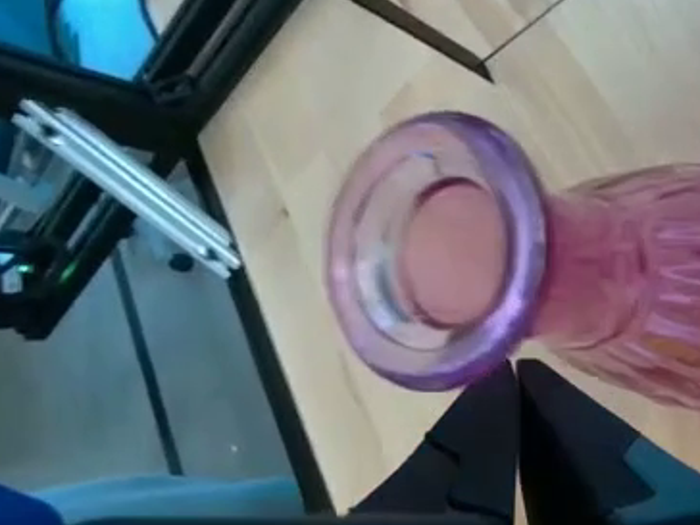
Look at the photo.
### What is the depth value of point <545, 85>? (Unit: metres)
0.26

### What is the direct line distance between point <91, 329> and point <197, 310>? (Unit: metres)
0.68

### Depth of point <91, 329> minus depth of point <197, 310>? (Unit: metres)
0.48

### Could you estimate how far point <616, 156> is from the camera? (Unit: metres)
0.23

